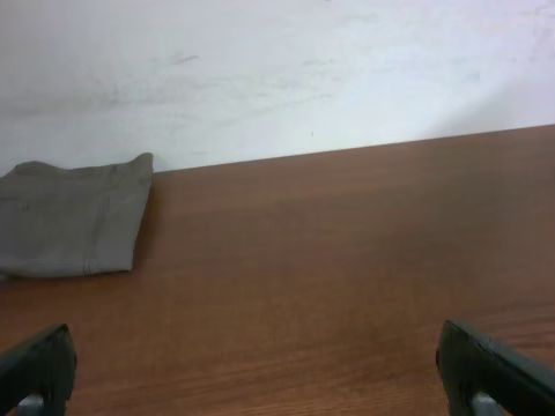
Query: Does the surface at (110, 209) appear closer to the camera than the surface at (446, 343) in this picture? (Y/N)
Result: N.
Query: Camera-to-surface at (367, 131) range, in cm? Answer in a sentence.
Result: Along the camera's viewing axis, the surface at (367, 131) is 63.3 cm out.
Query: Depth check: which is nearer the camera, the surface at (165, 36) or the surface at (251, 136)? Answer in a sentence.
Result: In the comparison between the surface at (165, 36) and the surface at (251, 136), the closer to the camera is the surface at (165, 36).
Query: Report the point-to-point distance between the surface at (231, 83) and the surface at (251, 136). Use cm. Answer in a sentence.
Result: The surface at (251, 136) lies at a distance from the surface at (231, 83) of about 8.9 cm.
